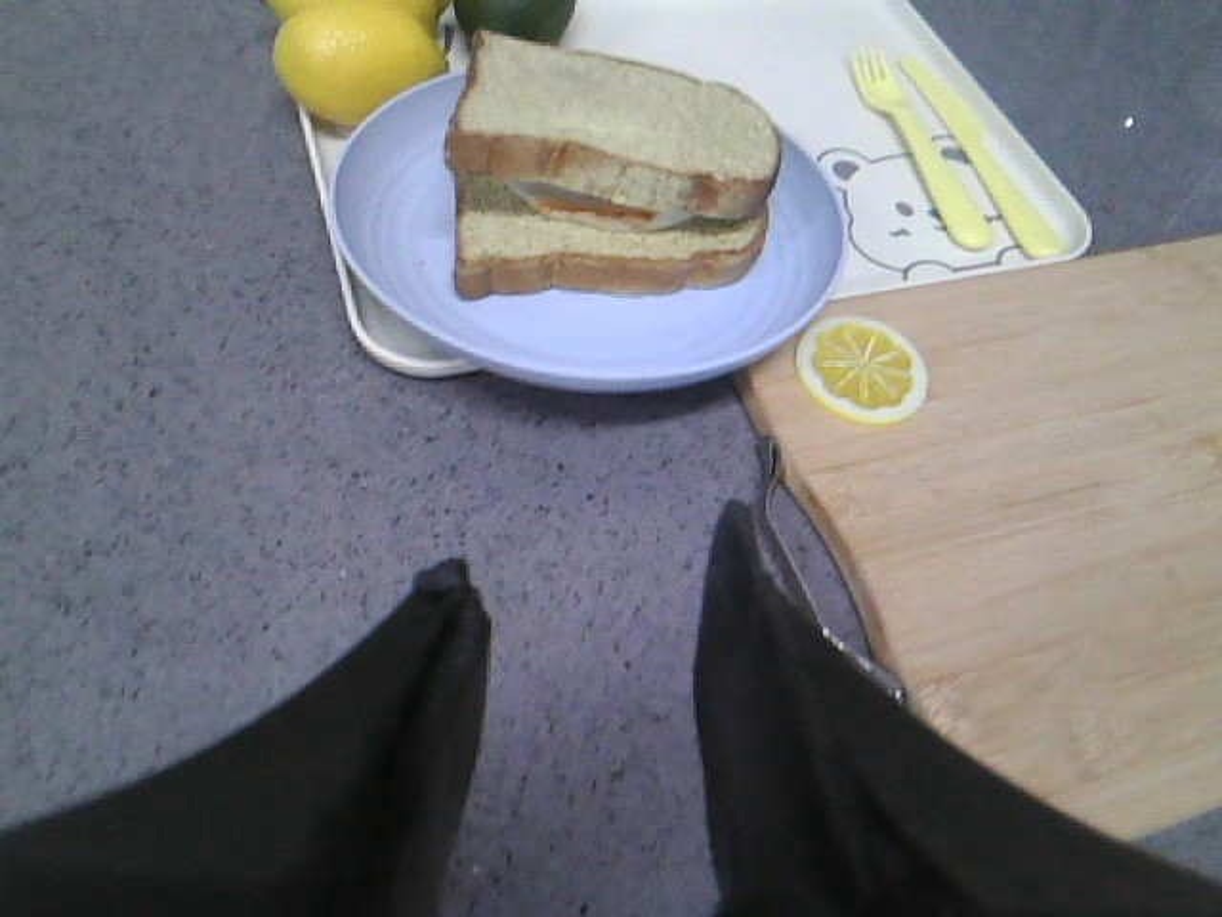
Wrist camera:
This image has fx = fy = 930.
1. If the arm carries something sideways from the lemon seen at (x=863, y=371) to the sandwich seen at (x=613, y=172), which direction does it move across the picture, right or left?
left
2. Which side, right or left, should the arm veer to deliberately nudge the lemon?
right
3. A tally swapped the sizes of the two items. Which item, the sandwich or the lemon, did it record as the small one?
the sandwich
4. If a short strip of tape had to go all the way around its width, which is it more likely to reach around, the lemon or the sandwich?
the lemon
